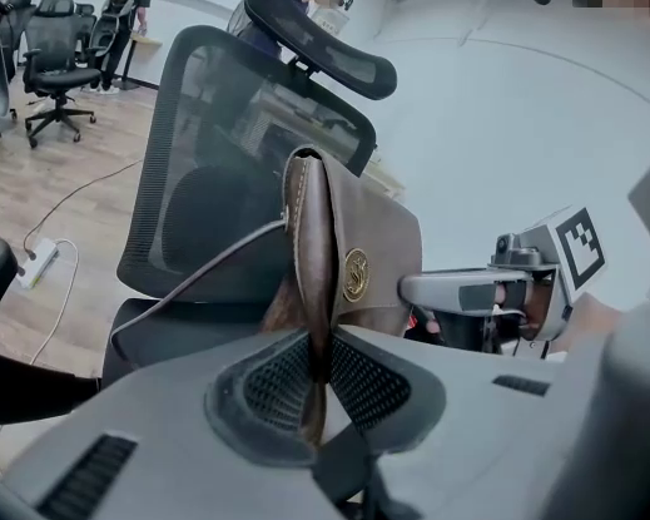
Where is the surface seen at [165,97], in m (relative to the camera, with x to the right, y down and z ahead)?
(-0.265, -0.262, 0.182)

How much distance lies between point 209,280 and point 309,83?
0.502 metres

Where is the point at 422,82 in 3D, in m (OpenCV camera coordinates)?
(0.836, -1.425, 1.057)

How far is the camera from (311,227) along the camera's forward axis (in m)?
0.094

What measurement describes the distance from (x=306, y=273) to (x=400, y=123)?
1684mm

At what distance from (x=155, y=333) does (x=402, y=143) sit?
1.640 meters

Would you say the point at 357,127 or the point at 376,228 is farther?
the point at 357,127

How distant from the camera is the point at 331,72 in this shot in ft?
0.868

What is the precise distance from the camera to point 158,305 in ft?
0.988

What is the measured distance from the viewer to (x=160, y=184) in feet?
0.765

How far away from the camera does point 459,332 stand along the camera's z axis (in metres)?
0.160

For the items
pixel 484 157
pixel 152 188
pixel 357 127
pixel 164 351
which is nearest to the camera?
pixel 152 188

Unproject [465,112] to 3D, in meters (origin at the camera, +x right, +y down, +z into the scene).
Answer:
(0.907, -0.894, 0.821)

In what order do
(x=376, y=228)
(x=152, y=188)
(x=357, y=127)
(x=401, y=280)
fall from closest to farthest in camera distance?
(x=376, y=228)
(x=401, y=280)
(x=152, y=188)
(x=357, y=127)

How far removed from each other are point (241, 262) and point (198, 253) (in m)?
0.091

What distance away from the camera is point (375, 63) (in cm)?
28.7

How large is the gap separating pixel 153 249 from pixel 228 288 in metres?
0.180

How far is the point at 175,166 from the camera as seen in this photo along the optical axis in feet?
0.784

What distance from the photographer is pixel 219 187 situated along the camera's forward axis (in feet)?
0.979

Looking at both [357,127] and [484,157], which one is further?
[484,157]

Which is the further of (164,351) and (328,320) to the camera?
(164,351)

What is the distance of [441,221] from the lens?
95.7cm

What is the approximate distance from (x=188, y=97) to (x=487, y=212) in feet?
3.900
